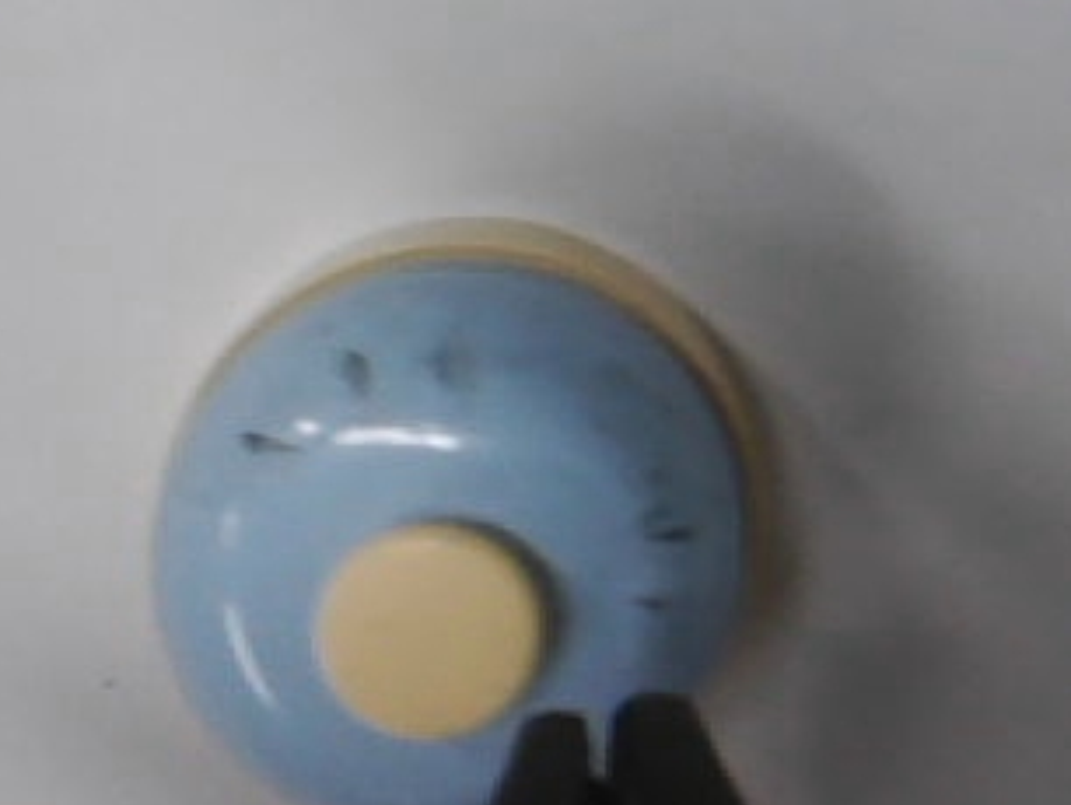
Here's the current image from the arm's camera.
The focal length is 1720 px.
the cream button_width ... 20 millimeters.
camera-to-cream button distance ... 148 millimeters.
